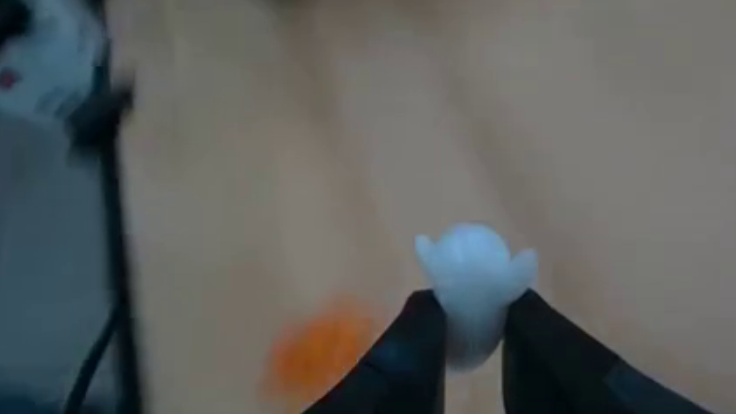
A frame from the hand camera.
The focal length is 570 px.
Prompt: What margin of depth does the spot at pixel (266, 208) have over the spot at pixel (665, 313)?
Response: 4.3 inches

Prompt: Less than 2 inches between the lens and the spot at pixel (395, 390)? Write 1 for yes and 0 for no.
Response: 0

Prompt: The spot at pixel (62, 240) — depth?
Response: 14.2 inches

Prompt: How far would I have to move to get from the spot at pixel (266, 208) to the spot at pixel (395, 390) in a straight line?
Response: 8.3 inches

